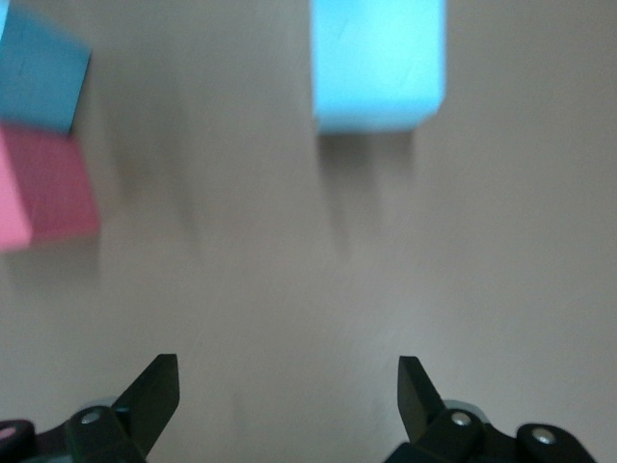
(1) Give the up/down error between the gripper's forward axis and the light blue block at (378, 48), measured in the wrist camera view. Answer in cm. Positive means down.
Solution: -14.8
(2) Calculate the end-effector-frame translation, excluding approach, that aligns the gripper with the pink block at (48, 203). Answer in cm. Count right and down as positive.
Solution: (-13.5, -7.6)
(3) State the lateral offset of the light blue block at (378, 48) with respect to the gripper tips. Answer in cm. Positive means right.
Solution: 4.1
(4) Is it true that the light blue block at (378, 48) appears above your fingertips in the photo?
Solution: yes
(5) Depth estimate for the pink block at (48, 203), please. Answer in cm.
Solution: 20.4
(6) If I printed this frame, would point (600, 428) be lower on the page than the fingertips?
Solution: yes
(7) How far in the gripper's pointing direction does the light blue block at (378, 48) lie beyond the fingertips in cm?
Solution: 2.1
